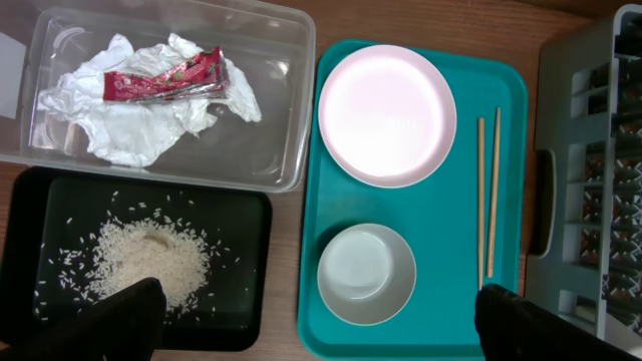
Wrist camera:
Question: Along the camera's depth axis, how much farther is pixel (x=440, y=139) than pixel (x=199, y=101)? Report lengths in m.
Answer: 0.078m

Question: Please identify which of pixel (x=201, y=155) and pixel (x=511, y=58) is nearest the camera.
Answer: pixel (x=201, y=155)

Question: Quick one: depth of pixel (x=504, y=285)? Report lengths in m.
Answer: 0.461m

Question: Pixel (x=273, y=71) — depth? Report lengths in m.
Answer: 0.420m

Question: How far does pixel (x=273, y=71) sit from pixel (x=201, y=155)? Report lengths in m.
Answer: 0.141m

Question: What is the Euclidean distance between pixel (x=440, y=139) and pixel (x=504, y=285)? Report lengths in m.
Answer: 0.227m

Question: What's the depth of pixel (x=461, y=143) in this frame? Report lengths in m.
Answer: 0.460m

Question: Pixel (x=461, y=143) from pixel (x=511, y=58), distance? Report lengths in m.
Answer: 0.155m

